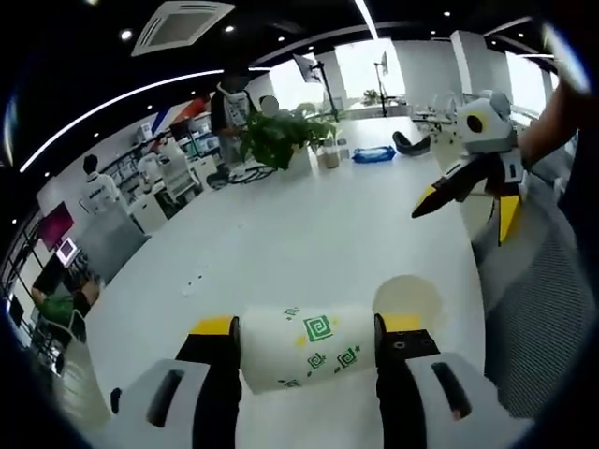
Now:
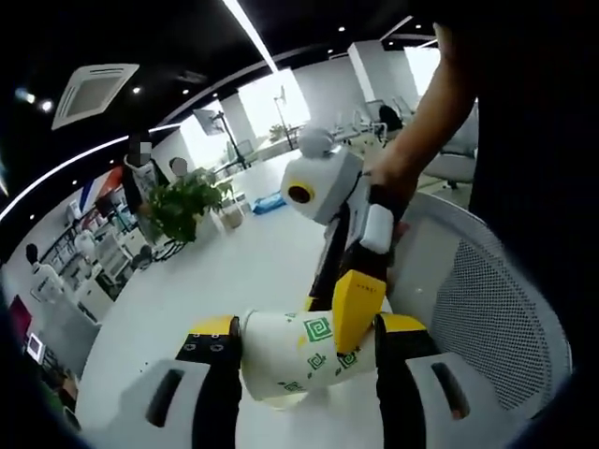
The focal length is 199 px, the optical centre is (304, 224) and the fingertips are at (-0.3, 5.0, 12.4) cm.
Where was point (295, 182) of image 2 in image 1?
[474, 113]
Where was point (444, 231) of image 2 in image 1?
[537, 219]
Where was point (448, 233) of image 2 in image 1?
[541, 221]
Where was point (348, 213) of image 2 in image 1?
[500, 163]
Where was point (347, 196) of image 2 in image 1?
[506, 151]
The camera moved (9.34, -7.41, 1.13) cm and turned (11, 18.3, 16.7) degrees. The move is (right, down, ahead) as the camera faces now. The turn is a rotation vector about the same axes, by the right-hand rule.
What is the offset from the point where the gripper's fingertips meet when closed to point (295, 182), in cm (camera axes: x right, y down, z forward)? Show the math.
Match in image 1: (474, 113)
Lens distortion: too large to triangulate
Depth by eye ≈ 18.3 cm
Right of the camera = (x - centre x) × depth / focal length = (295 - 304) × 18.3 / 199 = -0.8 cm
Down from the camera = (y - centre y) × depth / focal length = (182 - 224) × 18.3 / 199 = -3.9 cm
From the fingertips = (right, down, depth) - fingertips = (-0.8, -3.9, 18.3) - (-0.3, 5.0, 12.4) = (-0.5, -8.9, 5.9) cm
Between the fingers? no
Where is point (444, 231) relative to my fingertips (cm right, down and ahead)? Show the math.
Match in image 1: (537, 219)
Lens distortion: too large to triangulate
Depth by eye ≈ 23.1 cm
Right of the camera ≈ 19.8 cm
Down from the camera ≈ 1.0 cm
From the fingertips = (right, down, depth) - fingertips = (19.8, 1.0, 23.1) - (-0.3, 5.0, 12.4) = (20.1, -4.0, 10.7) cm
Between the fingers? no
